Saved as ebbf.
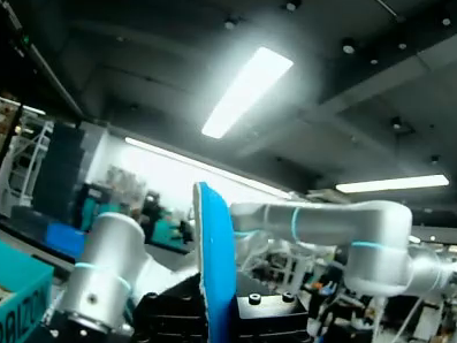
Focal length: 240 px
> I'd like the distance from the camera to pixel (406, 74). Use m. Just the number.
1.45
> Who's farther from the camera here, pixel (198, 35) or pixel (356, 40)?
pixel (198, 35)
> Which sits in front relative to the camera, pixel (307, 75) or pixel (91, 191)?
pixel (91, 191)
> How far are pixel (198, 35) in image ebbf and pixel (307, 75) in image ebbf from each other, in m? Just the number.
1.19
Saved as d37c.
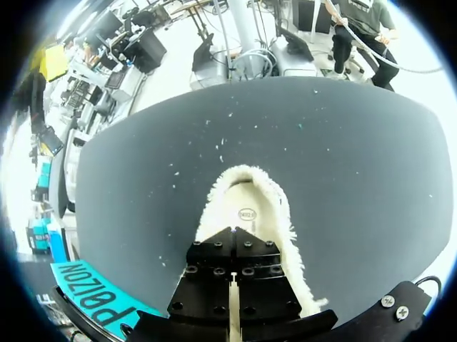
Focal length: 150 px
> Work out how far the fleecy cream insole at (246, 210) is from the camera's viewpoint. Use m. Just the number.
0.12
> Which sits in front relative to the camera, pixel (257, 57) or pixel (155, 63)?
pixel (257, 57)
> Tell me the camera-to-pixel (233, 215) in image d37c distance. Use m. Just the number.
0.12
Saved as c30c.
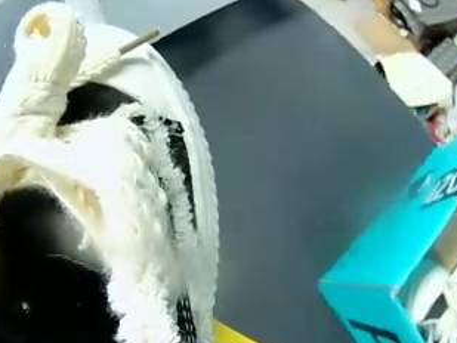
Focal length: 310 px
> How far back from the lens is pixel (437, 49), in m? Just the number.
1.26
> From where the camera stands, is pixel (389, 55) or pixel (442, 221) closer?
pixel (442, 221)
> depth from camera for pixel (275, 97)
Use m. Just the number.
0.41
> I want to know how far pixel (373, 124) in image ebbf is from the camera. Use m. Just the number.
2.64
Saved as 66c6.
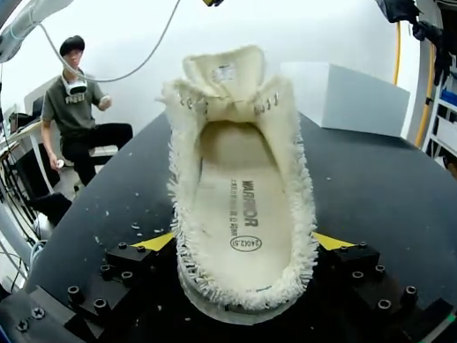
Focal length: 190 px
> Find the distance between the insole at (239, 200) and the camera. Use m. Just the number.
0.13
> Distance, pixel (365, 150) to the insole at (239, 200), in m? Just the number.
0.27
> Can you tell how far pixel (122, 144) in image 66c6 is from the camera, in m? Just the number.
1.21
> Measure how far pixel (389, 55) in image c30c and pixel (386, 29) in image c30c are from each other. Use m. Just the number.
0.29
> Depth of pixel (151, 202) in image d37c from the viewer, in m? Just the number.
0.19
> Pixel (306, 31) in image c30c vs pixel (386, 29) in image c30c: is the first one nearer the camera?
Yes.
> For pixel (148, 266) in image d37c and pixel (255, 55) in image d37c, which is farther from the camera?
pixel (255, 55) in image d37c
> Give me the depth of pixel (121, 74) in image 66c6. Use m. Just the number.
1.27
